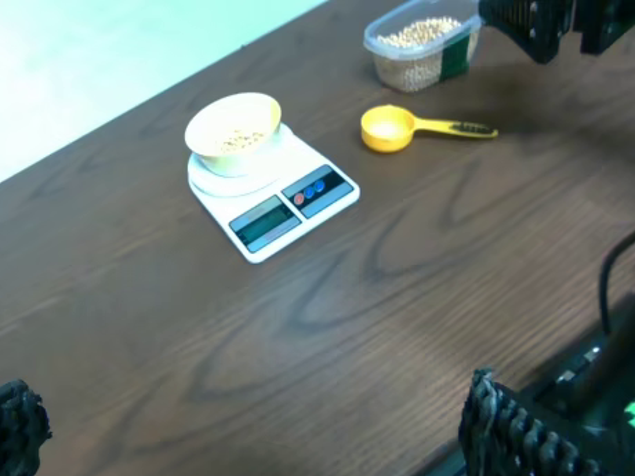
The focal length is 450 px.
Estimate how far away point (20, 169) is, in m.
0.775
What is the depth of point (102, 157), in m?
0.729
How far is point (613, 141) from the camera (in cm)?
47.8
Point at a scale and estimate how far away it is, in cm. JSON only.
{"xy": [268, 206], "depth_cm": 52.1}
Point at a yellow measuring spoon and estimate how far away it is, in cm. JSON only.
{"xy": [391, 124], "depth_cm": 55.6}
